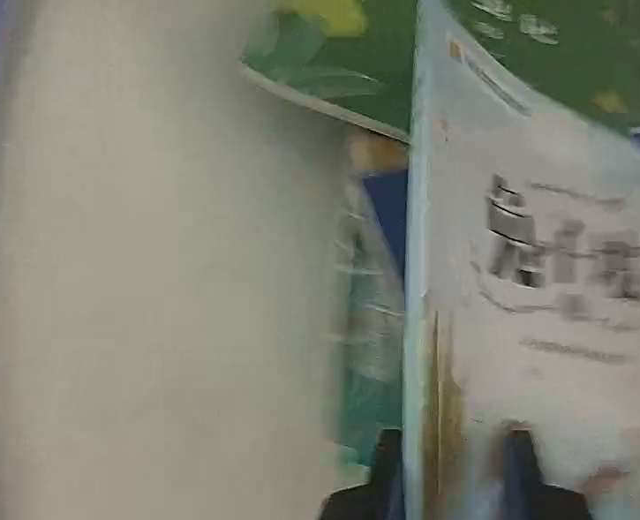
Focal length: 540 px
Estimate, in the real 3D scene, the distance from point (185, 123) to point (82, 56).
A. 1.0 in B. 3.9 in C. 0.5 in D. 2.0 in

D

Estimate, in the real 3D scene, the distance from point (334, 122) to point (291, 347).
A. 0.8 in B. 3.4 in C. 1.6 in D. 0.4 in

B

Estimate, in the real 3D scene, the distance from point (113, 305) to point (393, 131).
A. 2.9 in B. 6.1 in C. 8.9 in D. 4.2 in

D

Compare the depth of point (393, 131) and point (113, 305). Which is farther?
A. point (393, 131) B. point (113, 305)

A

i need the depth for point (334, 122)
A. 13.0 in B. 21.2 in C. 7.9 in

C

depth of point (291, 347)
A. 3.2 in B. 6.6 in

B

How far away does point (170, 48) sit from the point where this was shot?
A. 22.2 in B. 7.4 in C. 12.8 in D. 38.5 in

B

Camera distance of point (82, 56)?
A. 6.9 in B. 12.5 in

A

